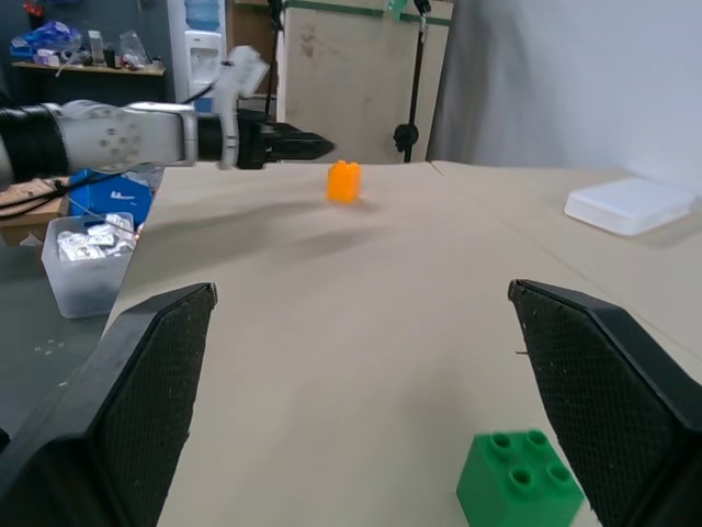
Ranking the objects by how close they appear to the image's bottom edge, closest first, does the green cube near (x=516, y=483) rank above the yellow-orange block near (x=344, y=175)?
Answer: yes
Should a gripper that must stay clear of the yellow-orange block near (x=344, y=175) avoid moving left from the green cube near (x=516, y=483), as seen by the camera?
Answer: yes
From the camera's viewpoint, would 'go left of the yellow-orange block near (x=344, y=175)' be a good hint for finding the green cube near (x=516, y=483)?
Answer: no
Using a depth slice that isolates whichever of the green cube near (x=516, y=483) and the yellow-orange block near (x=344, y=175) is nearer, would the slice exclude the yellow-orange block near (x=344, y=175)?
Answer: yes
